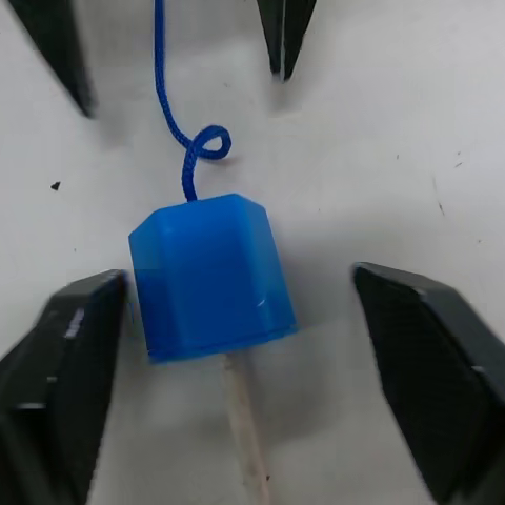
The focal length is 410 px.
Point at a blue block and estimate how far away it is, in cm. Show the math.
Position in the image: (214, 295)
Endpoints: (191, 202), (225, 351)
Apparent size = √((225 − 191)² + (351 − 202)²) = 153 px
Actual size ≈ 3.1 cm
Depth = focal length × actual size / apparent size = 410 × 3.1 / 153 = 8.3 cm
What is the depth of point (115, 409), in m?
0.093
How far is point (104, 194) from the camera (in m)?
0.107
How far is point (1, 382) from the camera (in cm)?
6.3
